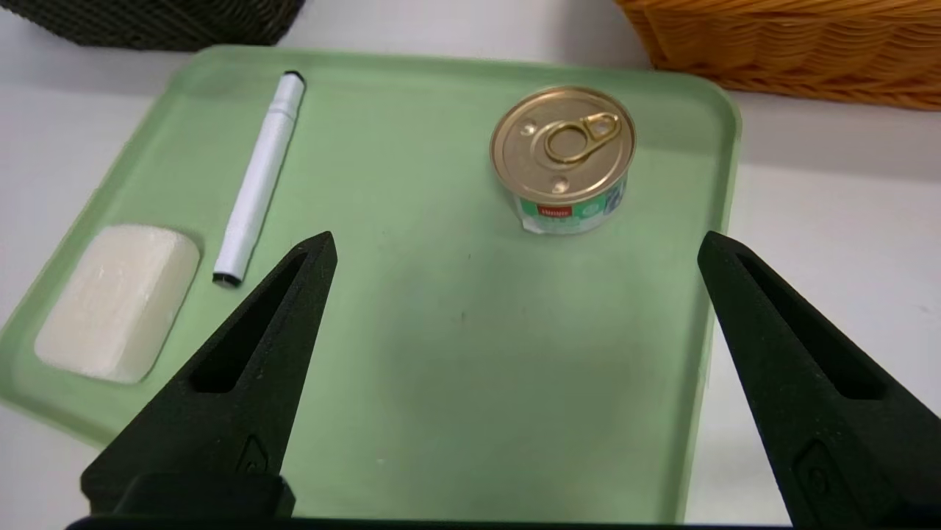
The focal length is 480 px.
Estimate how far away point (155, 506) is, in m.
0.05
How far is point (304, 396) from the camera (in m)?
0.24
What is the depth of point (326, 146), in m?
0.31
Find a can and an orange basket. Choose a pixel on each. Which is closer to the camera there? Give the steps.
Can: at (563, 135), depth: about 22.7 cm
Orange basket: at (844, 50), depth: about 19.0 cm
Comparison: 19.0 < 22.7
Closer: orange basket
